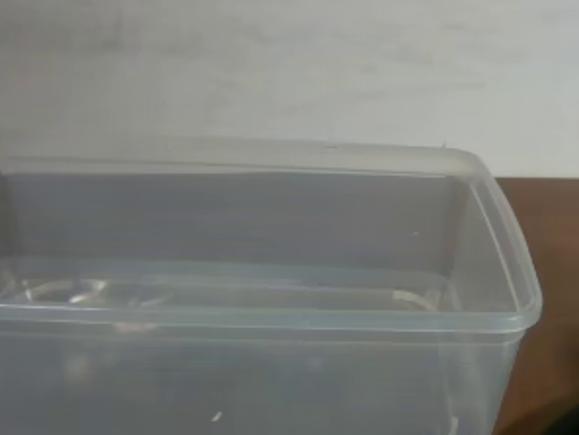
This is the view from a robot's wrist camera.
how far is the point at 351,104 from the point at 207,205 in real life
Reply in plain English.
It's about 21.9 centimetres.
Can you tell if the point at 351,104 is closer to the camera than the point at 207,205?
No
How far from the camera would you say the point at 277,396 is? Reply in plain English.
Roughly 27.3 centimetres from the viewpoint.
